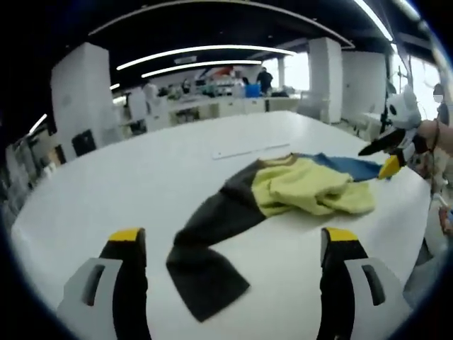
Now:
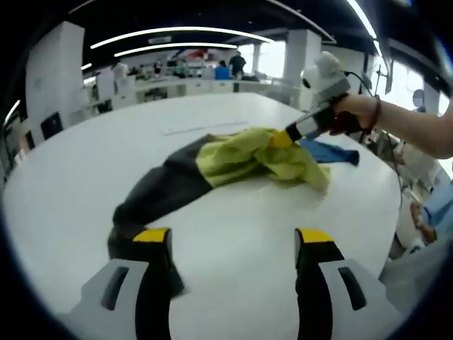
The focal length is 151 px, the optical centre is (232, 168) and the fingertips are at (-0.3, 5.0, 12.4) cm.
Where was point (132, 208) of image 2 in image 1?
[193, 234]
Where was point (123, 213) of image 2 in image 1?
[184, 238]
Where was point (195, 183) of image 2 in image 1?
[252, 210]
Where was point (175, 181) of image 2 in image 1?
[232, 209]
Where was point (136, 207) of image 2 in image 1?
[198, 232]
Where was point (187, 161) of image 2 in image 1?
[243, 189]
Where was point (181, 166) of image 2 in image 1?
[238, 194]
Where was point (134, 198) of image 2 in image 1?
[194, 225]
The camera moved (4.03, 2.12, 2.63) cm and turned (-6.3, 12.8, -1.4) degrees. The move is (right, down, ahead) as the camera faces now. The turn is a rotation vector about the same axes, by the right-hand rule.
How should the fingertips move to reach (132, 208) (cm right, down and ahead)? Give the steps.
In image 1: (193, 234)
Lens distortion: too large to triangulate
Depth ≈ 18.2 cm
Right of the camera ≈ -14.8 cm
Down from the camera ≈ 6.0 cm
From the fingertips = (right, down, depth) − fingertips = (-14.8, 6.0, 18.2) − (-0.3, 5.0, 12.4) = (-14.5, 1.0, 5.8) cm
Is that point where the fingertips would close? no
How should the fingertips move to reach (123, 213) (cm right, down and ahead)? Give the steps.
In image 1: (184, 238)
Lens distortion: too large to triangulate
Depth ≈ 17.3 cm
Right of the camera ≈ -16.0 cm
Down from the camera ≈ 6.7 cm
From the fingertips = (right, down, depth) − fingertips = (-16.0, 6.7, 17.3) − (-0.3, 5.0, 12.4) = (-15.7, 1.7, 4.9) cm
Is that point where the fingertips would close? no
